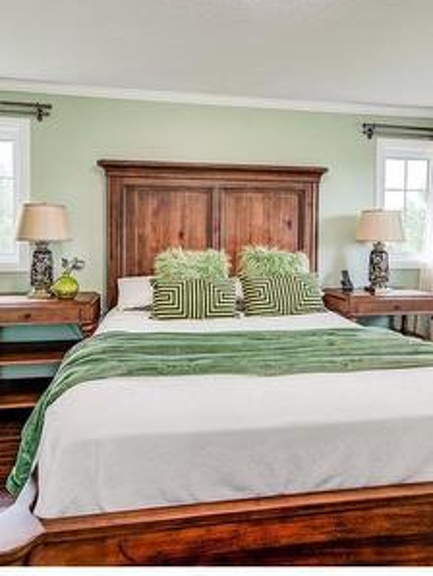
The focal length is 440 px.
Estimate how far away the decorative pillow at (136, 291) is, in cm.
337.9
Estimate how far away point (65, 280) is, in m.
3.28
